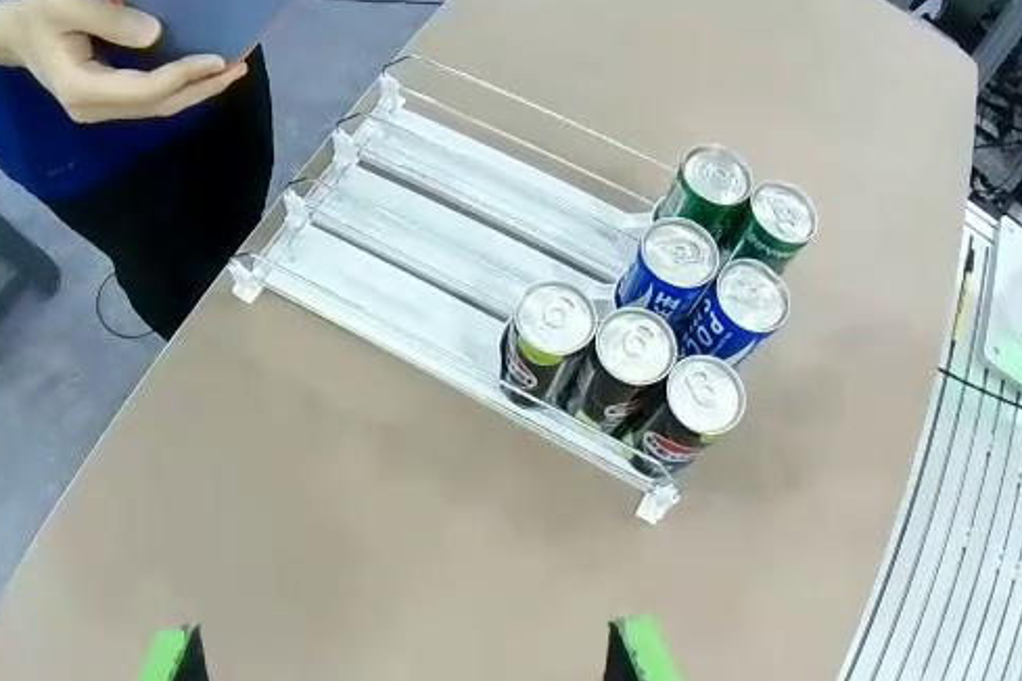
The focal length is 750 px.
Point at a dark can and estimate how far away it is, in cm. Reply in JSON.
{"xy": [636, 349], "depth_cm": 44.3}
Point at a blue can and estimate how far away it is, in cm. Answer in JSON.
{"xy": [671, 272], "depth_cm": 44.3}
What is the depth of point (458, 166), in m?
0.63
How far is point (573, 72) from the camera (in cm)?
67.1
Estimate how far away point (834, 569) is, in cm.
51.6
